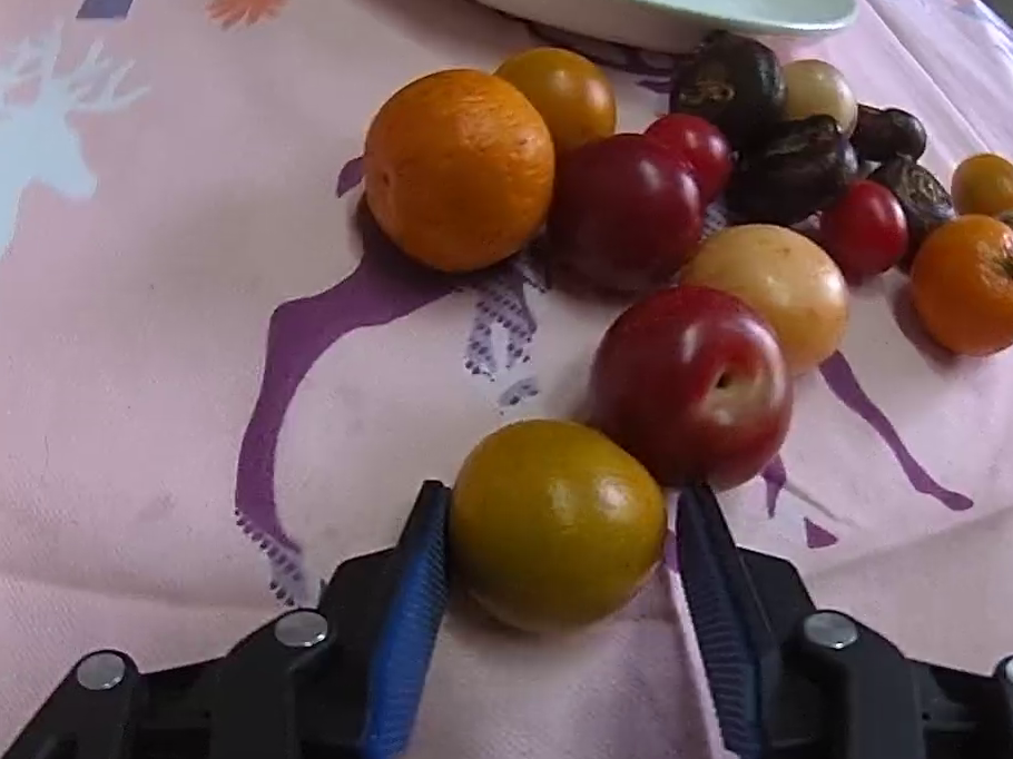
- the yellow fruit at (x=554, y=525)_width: 1.4 inches
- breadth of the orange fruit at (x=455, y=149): 1.7 inches
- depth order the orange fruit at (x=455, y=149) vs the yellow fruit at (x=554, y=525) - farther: the orange fruit
